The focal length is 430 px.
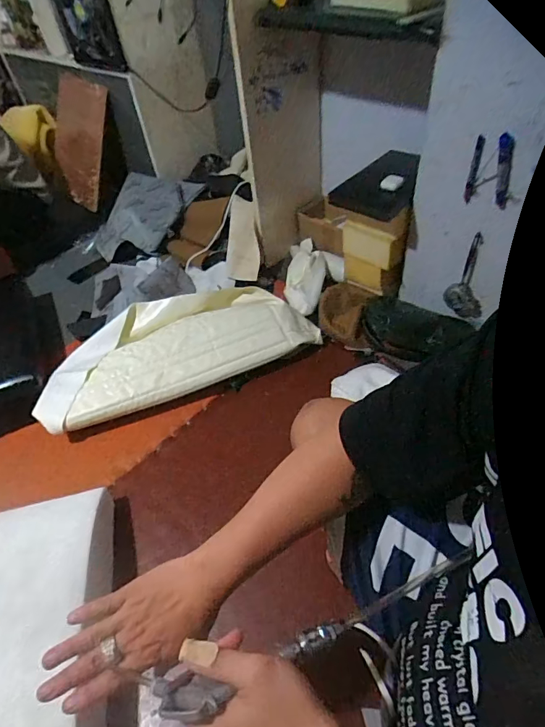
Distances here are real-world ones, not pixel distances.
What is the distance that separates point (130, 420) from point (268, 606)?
1.726 ft

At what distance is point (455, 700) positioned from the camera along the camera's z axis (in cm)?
34.3

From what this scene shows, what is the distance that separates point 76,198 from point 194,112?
590 millimetres

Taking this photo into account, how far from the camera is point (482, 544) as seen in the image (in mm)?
334

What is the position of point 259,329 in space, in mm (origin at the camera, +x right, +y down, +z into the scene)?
(-33, -90, 1137)

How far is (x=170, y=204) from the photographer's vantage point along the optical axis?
1.477 meters

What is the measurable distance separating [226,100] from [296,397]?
2.879 ft

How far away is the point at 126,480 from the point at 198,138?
1.166 m

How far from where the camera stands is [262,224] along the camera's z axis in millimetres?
1462

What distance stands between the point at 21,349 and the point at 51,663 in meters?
1.042

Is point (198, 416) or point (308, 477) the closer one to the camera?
point (308, 477)

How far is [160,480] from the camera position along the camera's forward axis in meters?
0.953

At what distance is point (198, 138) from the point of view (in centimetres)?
148.6

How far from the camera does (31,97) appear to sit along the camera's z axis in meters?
1.907

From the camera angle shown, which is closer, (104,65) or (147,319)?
(147,319)

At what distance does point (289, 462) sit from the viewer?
0.479 meters

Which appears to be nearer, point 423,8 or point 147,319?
point 423,8

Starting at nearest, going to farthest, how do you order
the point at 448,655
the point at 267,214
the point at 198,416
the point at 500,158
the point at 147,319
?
the point at 448,655, the point at 500,158, the point at 198,416, the point at 147,319, the point at 267,214

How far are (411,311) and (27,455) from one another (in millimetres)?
991

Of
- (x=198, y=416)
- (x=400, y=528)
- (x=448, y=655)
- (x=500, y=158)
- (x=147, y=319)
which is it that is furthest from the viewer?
(x=147, y=319)

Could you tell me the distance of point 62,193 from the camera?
1571mm

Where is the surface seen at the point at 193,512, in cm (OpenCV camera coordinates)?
(-16.6, 31.5, 91.4)

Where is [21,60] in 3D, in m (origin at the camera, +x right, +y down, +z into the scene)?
(-1.007, -1.216, 1.742)
